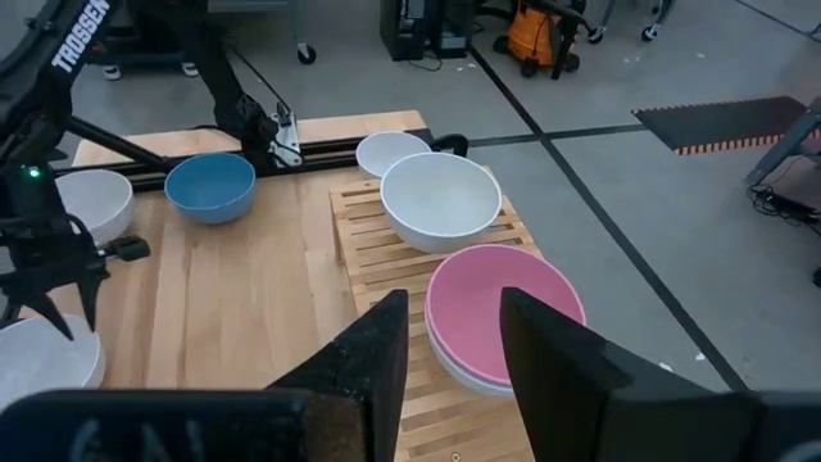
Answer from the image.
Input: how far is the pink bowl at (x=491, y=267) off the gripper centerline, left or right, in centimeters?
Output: Around 7.3 centimeters right.
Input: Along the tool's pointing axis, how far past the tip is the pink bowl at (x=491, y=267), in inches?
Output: 11.9 inches along the approach axis.
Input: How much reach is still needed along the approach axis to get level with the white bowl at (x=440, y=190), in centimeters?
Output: 43.1 centimeters from the fingertips.
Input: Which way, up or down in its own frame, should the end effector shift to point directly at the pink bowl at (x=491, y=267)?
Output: Shift down.
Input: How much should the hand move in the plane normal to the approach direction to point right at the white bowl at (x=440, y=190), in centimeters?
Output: It's 2.7 centimeters right and 8.0 centimeters down.
